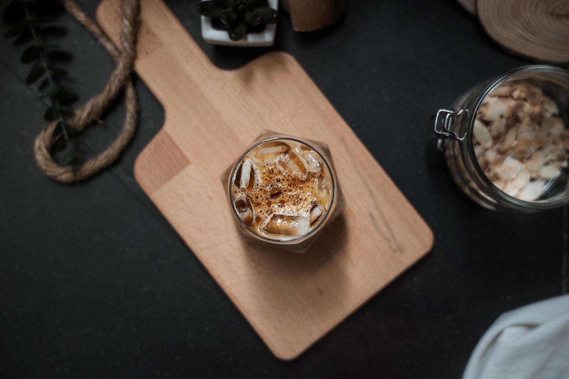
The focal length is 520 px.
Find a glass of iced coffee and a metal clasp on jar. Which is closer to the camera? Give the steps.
Glass of iced coffee: at (283, 191), depth ≈ 39.6 cm
Metal clasp on jar: at (447, 127), depth ≈ 44.7 cm
Compare the depths: 39.6 < 44.7
Closer to the camera: glass of iced coffee
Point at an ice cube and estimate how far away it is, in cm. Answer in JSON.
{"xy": [287, 224], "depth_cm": 39.1}
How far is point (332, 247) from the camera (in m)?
0.440
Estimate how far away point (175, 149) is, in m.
0.438
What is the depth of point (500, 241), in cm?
48.2
